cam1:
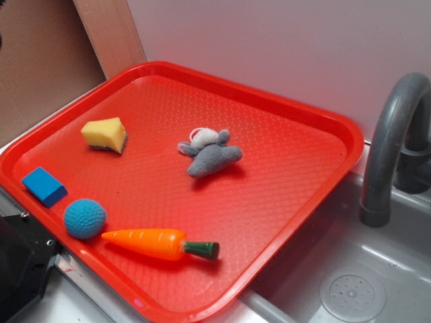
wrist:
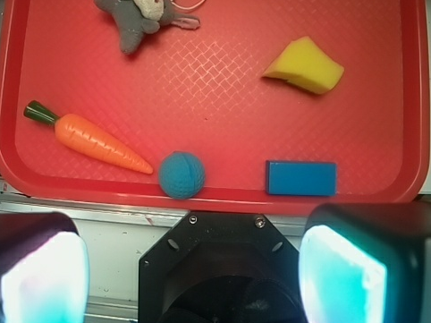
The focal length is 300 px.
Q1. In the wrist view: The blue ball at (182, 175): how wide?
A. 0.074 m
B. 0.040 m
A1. B

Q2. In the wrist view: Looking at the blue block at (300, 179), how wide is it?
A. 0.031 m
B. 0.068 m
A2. A

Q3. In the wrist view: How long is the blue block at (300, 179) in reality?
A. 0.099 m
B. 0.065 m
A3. B

